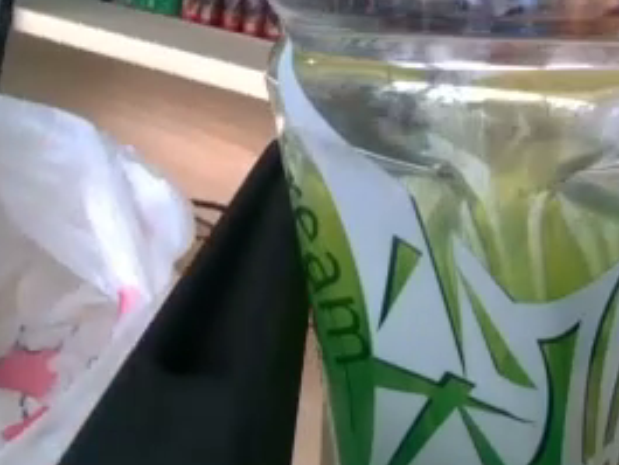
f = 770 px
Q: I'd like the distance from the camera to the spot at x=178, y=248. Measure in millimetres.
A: The camera is 458 millimetres from the spot at x=178, y=248.
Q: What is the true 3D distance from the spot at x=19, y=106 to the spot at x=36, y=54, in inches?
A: Looks like 13.5 inches.
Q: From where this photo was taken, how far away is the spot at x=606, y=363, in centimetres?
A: 8.9 centimetres.
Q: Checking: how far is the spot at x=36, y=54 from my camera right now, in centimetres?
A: The spot at x=36, y=54 sits about 83.0 centimetres away.
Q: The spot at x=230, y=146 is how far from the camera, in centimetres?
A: Looks like 73.6 centimetres.
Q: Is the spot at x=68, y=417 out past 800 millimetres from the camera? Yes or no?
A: no
